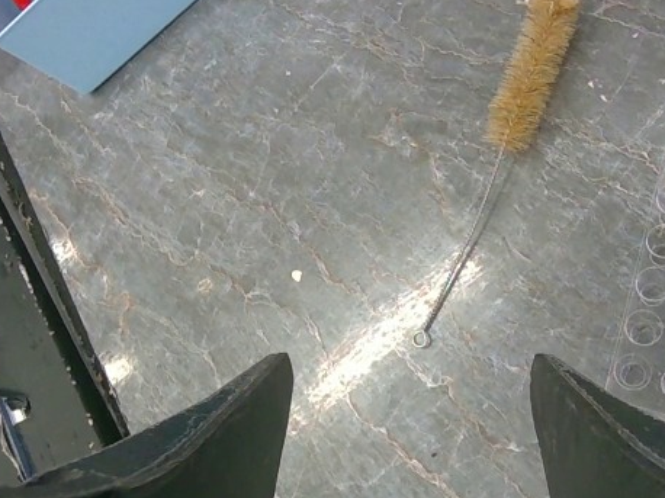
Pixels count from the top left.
The fingertips would draw level with the blue bin at x=92, y=16 after a forward move of 0.308 m.
I need to move sideways to line up with the brush at x=521, y=100, and the move is 0.057 m right.
Aligning the TCP with the blue bin at x=92, y=16 requires a shift to the left.
Along where the gripper points, the separation between its tips and the brush at x=521, y=100 is 0.181 m.
